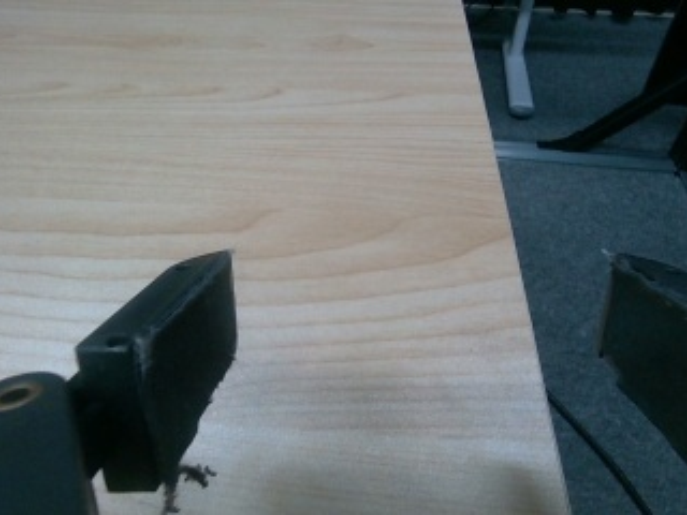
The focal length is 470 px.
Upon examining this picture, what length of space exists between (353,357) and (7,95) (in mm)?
242

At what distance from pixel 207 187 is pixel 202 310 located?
0.121m

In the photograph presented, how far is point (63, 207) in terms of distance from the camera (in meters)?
0.189

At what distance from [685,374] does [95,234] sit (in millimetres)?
183

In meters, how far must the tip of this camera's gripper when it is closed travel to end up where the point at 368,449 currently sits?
0.044

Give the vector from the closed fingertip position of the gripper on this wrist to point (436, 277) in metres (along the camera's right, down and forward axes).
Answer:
(0.017, -0.001, 0.049)

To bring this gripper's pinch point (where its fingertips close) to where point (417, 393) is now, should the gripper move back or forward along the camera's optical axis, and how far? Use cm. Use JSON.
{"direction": "forward", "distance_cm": 2.1}

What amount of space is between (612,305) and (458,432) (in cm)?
5.8

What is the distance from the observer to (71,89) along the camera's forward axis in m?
0.257

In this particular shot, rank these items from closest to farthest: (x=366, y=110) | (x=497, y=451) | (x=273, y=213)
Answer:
(x=497, y=451) < (x=273, y=213) < (x=366, y=110)

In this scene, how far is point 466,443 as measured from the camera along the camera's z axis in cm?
12.2

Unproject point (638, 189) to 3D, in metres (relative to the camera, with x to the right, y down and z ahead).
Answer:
(0.747, -0.171, 1.132)

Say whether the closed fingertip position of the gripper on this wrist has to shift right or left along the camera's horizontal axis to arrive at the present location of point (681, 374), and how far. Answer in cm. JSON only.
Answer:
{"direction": "right", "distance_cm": 3.7}

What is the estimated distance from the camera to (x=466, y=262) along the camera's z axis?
16.4cm

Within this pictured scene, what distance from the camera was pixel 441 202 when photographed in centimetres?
18.7

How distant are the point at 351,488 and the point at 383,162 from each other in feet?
0.444

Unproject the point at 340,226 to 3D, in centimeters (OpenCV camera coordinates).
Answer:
(-0.1, -1.2, 17.8)

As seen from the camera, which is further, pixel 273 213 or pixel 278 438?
pixel 273 213

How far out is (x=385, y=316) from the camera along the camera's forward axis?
15.0 centimetres

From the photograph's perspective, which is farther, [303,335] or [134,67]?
[134,67]

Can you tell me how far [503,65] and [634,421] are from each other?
1194 millimetres

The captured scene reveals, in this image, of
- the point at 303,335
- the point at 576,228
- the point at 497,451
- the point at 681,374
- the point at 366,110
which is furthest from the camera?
the point at 576,228

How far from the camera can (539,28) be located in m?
1.770

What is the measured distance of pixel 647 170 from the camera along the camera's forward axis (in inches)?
46.64

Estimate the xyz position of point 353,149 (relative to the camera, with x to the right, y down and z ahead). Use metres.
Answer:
(0.005, -0.049, 0.212)

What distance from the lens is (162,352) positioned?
7.1 centimetres

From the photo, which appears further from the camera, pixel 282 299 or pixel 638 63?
pixel 638 63
